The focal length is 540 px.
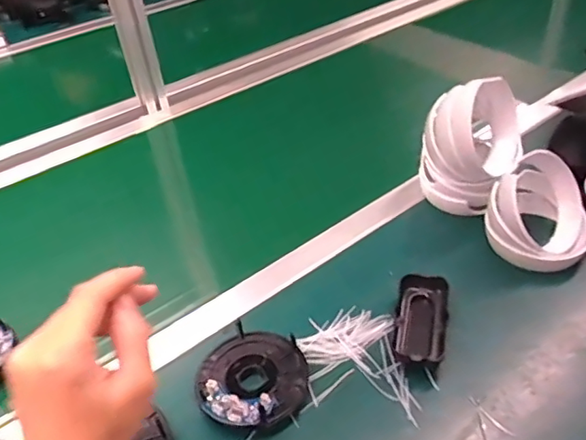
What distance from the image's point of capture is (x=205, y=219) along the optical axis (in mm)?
1577

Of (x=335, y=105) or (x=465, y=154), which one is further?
(x=335, y=105)

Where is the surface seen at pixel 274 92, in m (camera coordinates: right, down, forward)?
(-0.043, -0.301, 1.284)

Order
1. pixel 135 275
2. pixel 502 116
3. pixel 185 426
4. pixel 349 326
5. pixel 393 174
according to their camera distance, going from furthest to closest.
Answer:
pixel 393 174 > pixel 502 116 > pixel 349 326 > pixel 185 426 > pixel 135 275

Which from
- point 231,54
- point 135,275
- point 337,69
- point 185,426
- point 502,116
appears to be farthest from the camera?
point 231,54

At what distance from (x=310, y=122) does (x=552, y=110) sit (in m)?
0.607

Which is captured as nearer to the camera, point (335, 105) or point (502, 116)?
point (502, 116)

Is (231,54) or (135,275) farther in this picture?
(231,54)

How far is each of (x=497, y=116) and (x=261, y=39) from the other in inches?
35.07

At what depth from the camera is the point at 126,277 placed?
29.9 cm

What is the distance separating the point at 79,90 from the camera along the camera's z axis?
1.645 m

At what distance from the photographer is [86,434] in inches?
10.47

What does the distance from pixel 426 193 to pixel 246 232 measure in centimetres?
92.8

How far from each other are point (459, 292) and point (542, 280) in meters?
0.102

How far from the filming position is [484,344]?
21.75 inches

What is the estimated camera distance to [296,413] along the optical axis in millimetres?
492

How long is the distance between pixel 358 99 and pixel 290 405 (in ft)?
2.671

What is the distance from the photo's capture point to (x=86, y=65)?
160.0cm

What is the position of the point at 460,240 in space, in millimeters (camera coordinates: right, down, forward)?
(205, 25, 653)

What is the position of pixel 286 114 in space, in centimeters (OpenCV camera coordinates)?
(-1.4, -25.6, 130.8)

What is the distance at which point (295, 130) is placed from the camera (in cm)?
132.8

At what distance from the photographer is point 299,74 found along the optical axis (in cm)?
121.9

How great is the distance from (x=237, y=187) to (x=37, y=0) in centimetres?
64.7
